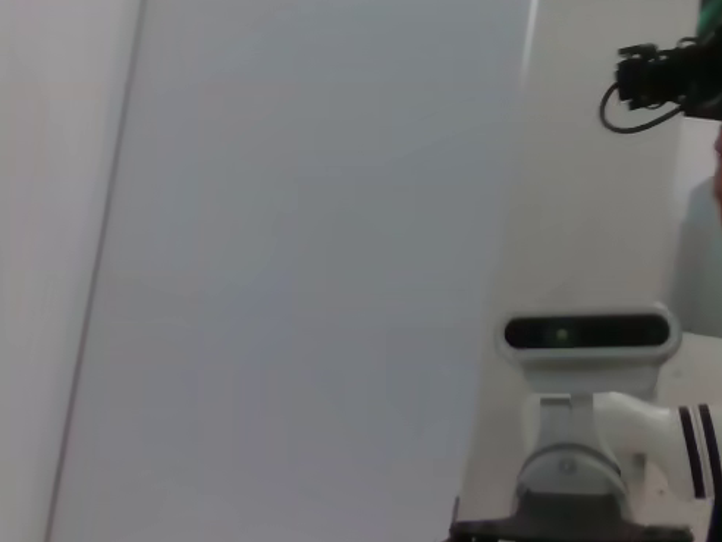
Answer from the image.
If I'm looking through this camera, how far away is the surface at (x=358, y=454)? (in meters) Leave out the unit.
0.835
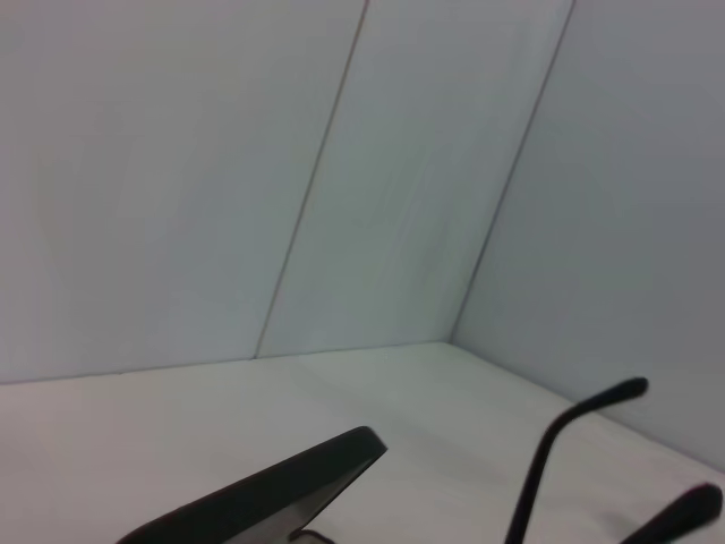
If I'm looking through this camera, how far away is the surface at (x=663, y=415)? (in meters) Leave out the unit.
0.784
